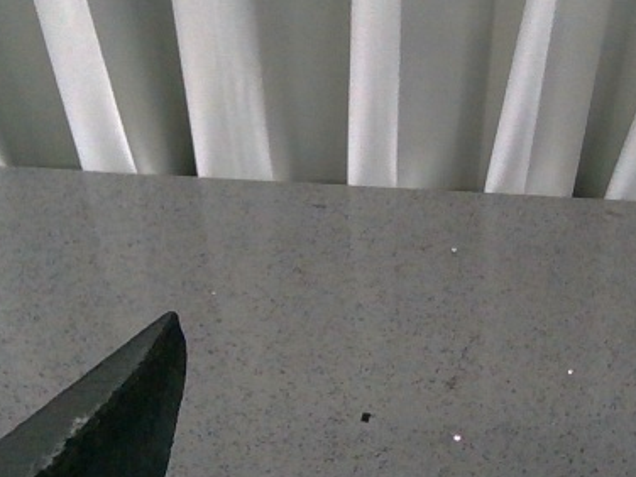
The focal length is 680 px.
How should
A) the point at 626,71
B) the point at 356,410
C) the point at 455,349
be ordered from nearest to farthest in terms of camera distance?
1. the point at 356,410
2. the point at 455,349
3. the point at 626,71

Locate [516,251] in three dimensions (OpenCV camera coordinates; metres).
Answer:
(0.173, 0.011, 0.575)

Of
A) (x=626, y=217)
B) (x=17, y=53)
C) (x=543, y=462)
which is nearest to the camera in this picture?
(x=543, y=462)

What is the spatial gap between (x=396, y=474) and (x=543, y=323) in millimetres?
173

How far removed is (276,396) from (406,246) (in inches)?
7.62

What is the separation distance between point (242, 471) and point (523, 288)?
0.852 ft

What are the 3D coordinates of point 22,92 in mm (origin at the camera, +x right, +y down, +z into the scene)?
(-296, -149, 710)

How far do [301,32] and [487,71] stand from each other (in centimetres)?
17.5

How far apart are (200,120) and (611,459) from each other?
0.457 metres

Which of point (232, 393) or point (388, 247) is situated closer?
point (232, 393)

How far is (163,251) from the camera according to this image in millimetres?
599

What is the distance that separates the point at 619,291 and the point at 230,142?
380 millimetres

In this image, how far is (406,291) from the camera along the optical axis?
539 millimetres

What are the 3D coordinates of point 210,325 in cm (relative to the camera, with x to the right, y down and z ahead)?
(-7.8, 6.4, 51.8)

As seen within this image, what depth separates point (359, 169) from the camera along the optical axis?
663 millimetres

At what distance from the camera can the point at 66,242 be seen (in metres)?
0.616

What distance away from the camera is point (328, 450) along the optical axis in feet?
1.381

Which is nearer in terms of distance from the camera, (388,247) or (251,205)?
(388,247)

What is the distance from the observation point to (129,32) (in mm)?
615

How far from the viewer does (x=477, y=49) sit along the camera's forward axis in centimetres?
59.0

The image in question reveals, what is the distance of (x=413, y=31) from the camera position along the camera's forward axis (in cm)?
55.5

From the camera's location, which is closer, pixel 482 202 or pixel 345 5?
pixel 345 5

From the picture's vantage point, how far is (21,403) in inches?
18.36
